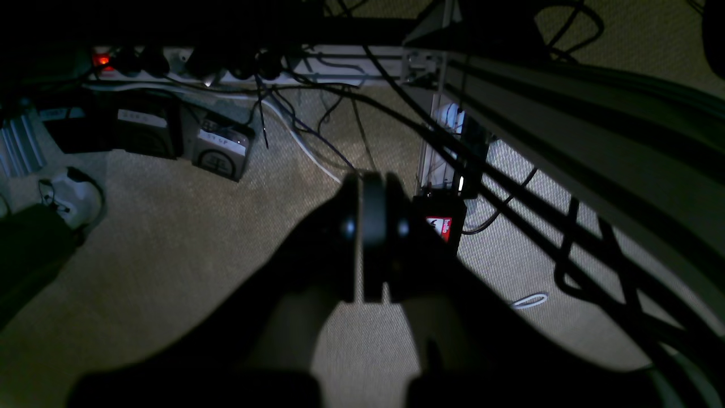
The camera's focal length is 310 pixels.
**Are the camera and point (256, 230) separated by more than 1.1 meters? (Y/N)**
N

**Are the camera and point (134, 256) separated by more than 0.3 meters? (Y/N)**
Y

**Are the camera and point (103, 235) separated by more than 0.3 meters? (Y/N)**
Y

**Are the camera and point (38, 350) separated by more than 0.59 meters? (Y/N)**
Y

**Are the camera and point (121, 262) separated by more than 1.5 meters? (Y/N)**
N

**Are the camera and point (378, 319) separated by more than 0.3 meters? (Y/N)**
Y

